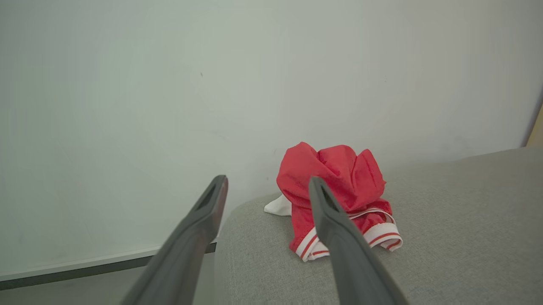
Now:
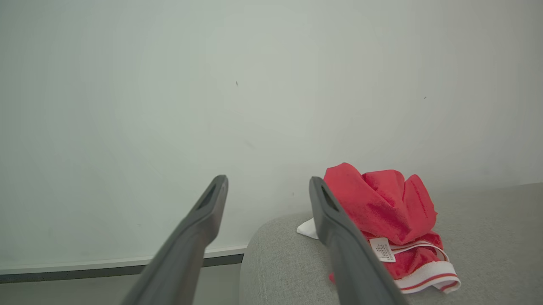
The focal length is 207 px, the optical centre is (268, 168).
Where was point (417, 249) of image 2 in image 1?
[367, 215]
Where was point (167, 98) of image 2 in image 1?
[129, 89]
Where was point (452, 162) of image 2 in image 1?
[414, 140]
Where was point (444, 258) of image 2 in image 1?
[391, 221]
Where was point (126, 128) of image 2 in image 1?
[89, 123]
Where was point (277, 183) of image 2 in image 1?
[251, 169]
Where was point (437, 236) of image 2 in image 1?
[386, 203]
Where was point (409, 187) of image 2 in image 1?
[360, 160]
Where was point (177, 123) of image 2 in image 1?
[142, 115]
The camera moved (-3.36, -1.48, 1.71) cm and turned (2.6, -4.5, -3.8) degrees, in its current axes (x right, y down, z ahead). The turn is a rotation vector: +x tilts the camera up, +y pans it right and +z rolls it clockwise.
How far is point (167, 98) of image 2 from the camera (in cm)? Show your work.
Same point in image 1: (129, 89)
Lens distortion: small
With the camera's turn undone = (129, 89) rotated by (-2.6, 4.5, 3.8) degrees = (158, 95)
Disparity in x = 158 − 167 = -9 px, too small to triangulate
Estimated depth ≈ 53.0 cm
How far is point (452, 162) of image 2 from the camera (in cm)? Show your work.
Same point in image 1: (414, 140)
Lens distortion: too large to triangulate
Estimated depth ≈ 70.2 cm
